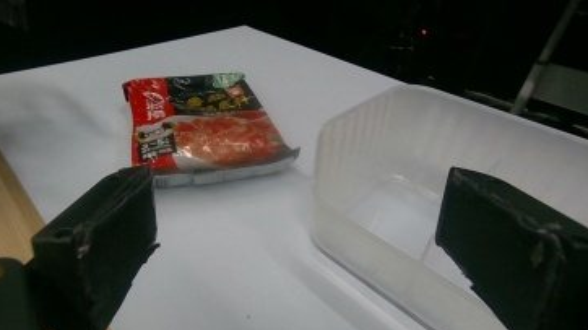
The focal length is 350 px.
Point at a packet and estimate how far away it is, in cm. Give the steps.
Location: (207, 140)
Endpoints: (132, 134), (271, 123)
Size in pixels = √((271 − 132)² + (134 − 123)²) = 139 px
Real size ≈ 13.3 cm
Depth = focal length × real size / size in pixels = 350 × 13.3 / 139 = 33.5 cm
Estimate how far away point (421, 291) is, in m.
0.205
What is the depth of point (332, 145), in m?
0.250
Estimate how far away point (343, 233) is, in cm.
23.3
